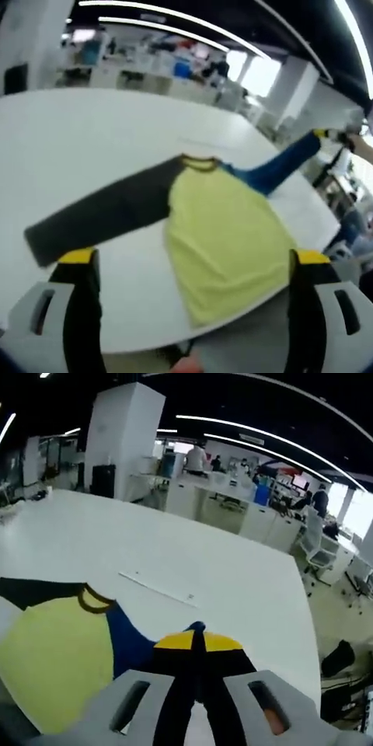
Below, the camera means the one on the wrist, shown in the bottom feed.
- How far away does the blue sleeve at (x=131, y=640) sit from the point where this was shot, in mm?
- 350 millimeters
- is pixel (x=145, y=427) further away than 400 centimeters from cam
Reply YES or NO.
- NO
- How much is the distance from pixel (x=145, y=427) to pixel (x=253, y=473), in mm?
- 4305 millimeters
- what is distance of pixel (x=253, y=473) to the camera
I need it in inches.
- 198.3 inches
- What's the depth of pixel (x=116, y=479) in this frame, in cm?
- 244.0 centimeters
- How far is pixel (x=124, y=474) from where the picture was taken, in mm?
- 2481 millimeters
